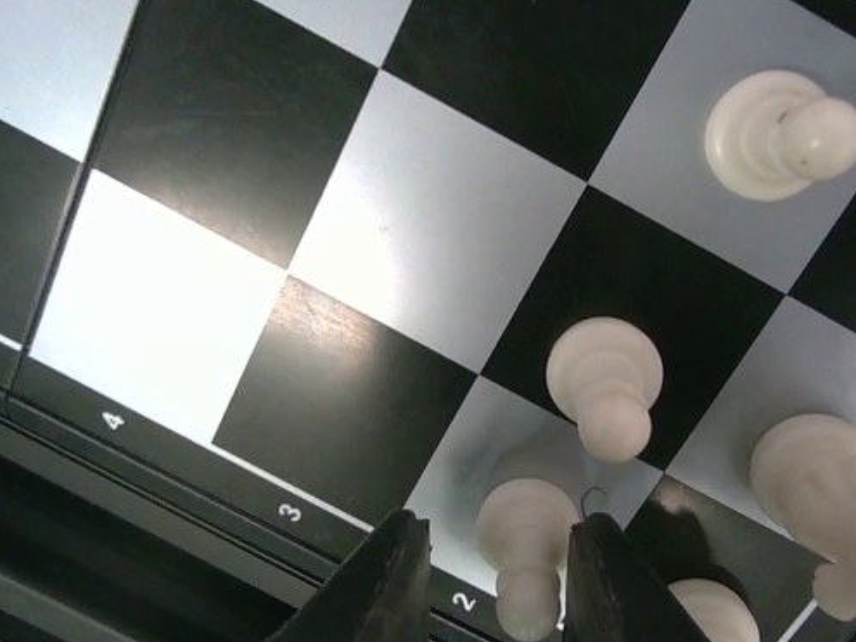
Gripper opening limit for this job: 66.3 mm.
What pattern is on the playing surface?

Checkered squares

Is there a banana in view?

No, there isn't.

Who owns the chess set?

I can't tell who owns it from the photo.

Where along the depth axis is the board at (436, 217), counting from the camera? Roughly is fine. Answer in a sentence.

The picture puts the board at (436, 217) at a depth of 9 centimetres.

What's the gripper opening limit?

66.3 mm

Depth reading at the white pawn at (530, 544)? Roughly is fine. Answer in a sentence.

The white pawn at (530, 544) lies at roughly 9 centimetres from the camera.

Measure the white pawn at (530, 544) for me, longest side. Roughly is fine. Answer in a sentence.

The estimate for the length of the white pawn at (530, 544) is 2 centimetres.

